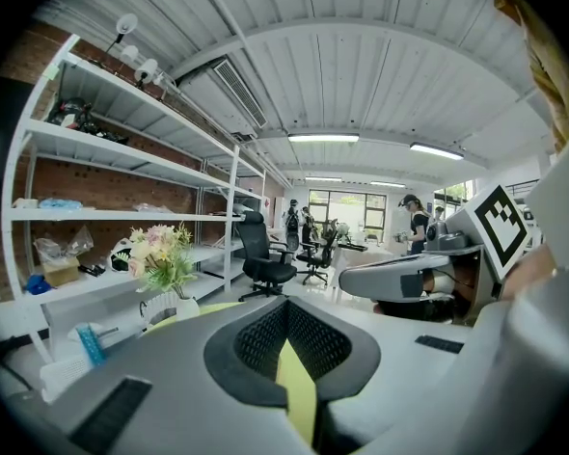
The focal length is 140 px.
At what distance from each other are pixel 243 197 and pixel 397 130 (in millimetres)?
3403

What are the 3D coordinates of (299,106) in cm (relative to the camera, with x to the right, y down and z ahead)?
(24.9, -203.3, 203.4)

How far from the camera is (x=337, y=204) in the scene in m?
5.661

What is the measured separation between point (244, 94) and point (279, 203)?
4.127 metres

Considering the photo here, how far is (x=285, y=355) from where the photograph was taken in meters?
0.304

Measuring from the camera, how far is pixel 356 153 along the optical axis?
346.4 centimetres

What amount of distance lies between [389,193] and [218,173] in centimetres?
613.5

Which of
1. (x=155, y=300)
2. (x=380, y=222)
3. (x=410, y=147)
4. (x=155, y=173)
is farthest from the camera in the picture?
(x=380, y=222)

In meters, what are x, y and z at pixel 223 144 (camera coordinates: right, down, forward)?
(-1.163, -1.590, 2.444)

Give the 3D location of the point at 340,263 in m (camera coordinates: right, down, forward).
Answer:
(0.650, 0.417, 1.593)

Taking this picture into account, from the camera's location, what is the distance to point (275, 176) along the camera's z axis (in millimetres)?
4955

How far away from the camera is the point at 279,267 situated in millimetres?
1822

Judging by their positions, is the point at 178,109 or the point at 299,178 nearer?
the point at 178,109

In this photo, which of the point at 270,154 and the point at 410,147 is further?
the point at 270,154

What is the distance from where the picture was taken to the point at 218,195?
249.7cm

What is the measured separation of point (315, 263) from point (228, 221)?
1.598 meters

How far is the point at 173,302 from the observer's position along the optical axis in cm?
96.7

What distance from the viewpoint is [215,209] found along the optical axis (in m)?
2.473

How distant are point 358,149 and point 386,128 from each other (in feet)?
3.551

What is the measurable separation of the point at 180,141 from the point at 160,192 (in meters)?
0.661

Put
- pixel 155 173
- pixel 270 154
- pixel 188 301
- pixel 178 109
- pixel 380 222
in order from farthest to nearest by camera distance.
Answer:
pixel 380 222, pixel 270 154, pixel 178 109, pixel 155 173, pixel 188 301

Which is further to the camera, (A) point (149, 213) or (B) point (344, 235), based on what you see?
(B) point (344, 235)

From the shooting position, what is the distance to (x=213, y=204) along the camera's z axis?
2411 mm
